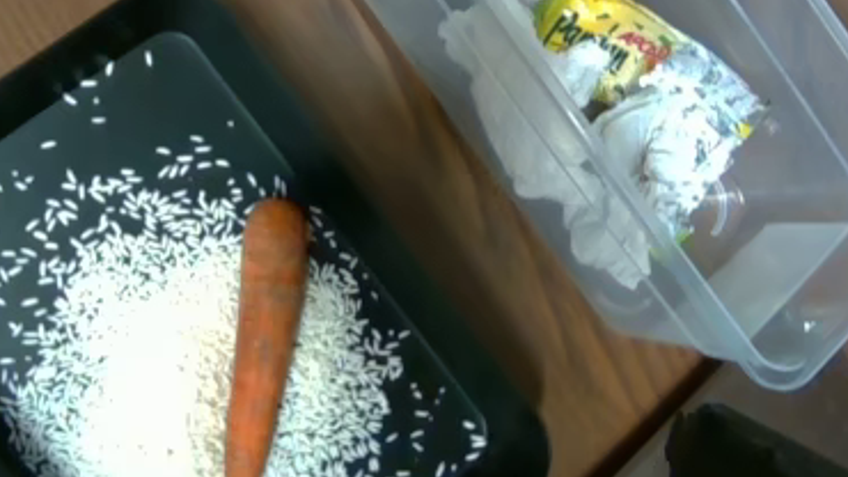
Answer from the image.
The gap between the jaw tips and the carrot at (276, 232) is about 219 mm.
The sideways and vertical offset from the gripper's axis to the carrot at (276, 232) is 16 mm to the left and 84 mm down.
